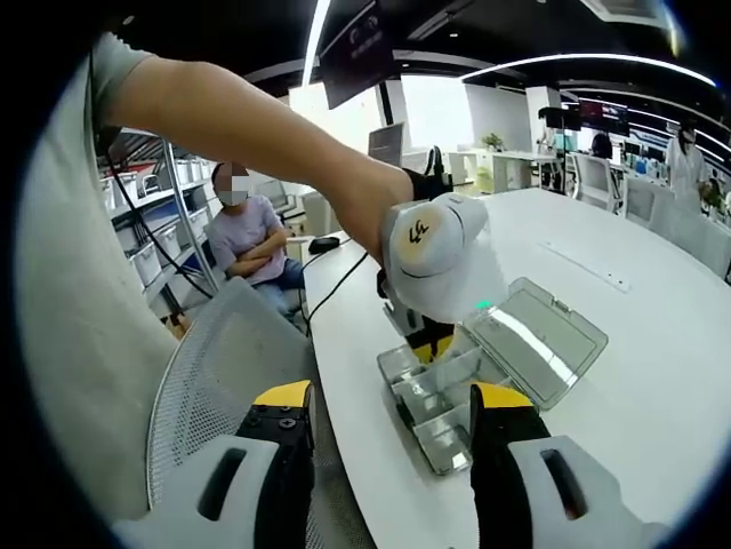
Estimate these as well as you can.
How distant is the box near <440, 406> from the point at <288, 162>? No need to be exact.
about 0.3 m

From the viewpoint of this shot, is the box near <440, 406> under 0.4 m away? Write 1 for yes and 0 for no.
1

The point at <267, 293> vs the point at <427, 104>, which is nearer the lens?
the point at <267, 293>

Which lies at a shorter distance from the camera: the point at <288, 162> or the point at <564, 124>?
the point at <288, 162>

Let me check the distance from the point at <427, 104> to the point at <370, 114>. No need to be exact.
about 1.1 m

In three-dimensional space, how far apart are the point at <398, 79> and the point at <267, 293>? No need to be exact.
about 4.2 m

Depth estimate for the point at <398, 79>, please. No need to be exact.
about 3.2 m

